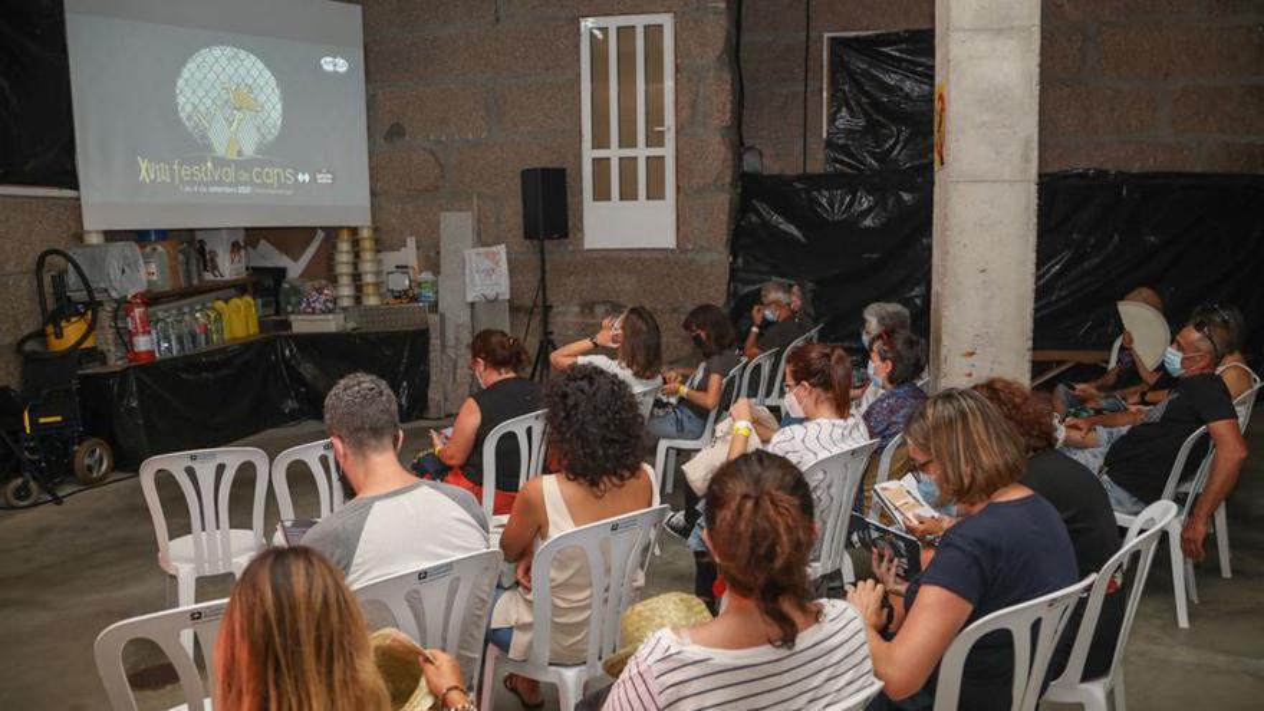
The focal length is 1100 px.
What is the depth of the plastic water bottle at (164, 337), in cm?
662.5
